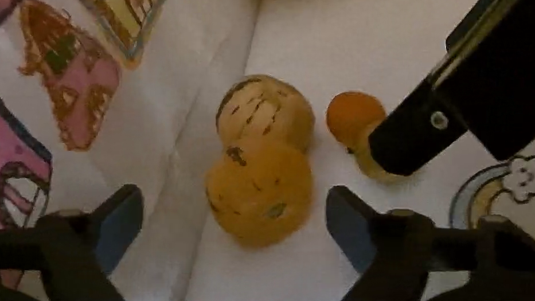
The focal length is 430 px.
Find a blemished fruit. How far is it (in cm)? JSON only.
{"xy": [259, 187], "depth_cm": 16.2}
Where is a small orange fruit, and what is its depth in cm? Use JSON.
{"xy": [351, 112], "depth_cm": 19.1}
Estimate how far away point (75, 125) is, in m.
0.146
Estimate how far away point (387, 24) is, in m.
0.274
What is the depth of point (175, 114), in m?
0.213
